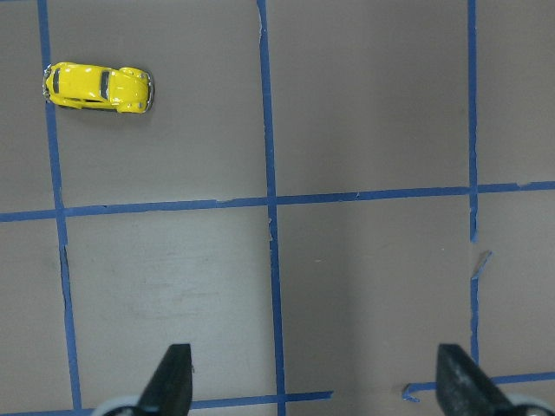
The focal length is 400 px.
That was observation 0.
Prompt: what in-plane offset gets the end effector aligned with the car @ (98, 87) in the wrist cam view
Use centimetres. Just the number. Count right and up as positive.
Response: [-20.5, 15.9]

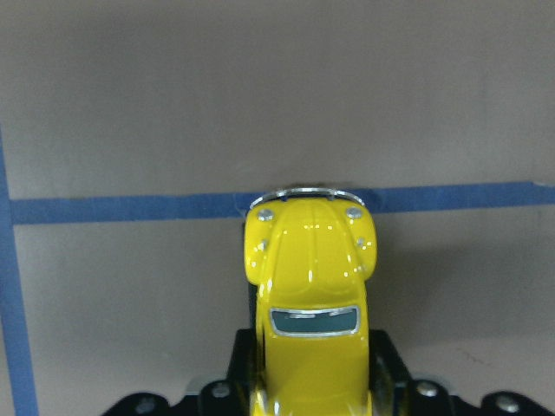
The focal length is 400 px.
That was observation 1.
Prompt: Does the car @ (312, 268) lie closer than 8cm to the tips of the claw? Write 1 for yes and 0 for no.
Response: 1

